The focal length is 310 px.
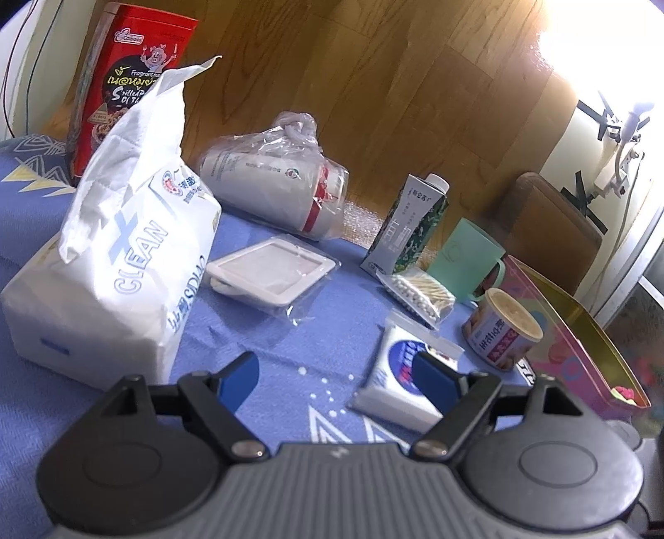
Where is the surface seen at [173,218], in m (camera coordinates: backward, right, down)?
(-0.139, -0.085, -0.034)

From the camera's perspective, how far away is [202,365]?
152 mm

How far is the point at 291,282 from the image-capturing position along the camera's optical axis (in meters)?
0.22

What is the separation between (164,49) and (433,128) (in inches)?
14.11

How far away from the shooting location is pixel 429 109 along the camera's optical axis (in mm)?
369

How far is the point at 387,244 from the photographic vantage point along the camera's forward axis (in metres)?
0.34

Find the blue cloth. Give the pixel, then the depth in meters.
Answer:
[257, 331], 0.193 meters

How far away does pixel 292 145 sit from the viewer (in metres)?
0.32

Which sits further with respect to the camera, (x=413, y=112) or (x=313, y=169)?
(x=413, y=112)

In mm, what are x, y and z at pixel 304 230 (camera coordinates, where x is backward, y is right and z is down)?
(-331, -37, -58)

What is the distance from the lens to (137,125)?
7.4 centimetres

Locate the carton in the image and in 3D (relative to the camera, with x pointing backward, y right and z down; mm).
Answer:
(404,226), at (-321, 71, -61)

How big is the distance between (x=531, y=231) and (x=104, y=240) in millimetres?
578

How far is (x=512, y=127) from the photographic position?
0.39m

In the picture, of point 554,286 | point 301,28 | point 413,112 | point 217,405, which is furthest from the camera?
point 554,286

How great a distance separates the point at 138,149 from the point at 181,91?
95mm

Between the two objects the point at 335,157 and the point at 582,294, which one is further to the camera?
the point at 582,294

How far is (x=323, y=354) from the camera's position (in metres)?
0.20

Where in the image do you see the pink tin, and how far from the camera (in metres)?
[580,328], 0.529 metres
